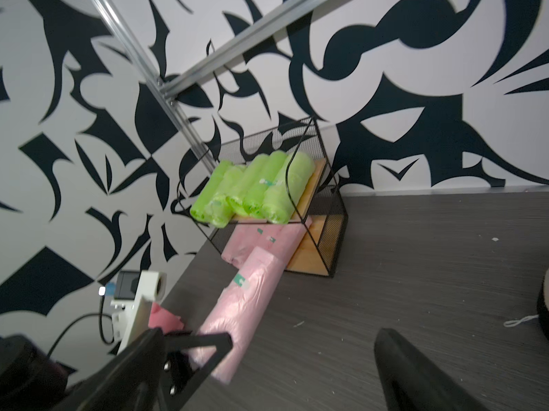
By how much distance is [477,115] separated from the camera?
0.413 m

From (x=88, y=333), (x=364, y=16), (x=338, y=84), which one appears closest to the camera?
(x=364, y=16)

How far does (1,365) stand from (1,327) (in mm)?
458

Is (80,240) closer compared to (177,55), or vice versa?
(80,240)

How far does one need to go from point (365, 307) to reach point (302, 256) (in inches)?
6.58

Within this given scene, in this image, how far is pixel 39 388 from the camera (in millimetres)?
196

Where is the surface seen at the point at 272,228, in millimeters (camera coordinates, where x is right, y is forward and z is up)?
(-7, 579, -55)

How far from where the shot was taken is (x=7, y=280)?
47.9 centimetres

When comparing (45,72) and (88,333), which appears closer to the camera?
(45,72)

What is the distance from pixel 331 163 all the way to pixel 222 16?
39.8 cm

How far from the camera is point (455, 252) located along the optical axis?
15.70 inches

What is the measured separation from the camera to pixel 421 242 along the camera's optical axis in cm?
43.8

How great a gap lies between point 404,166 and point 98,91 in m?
0.778

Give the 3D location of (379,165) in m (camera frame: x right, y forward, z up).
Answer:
(0.251, 0.559, 0.089)

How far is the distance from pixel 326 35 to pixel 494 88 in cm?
29.2

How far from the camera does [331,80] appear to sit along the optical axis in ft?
1.598

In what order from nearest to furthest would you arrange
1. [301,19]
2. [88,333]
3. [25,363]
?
[25,363], [301,19], [88,333]

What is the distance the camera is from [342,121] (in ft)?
1.753

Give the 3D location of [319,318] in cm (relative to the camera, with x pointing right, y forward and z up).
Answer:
(8.2, 42.6, -19.5)

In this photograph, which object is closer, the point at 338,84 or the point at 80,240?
the point at 338,84

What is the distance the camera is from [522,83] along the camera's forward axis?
1.194 ft

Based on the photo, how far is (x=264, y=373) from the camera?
0.404 meters

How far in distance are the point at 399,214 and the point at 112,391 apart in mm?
542
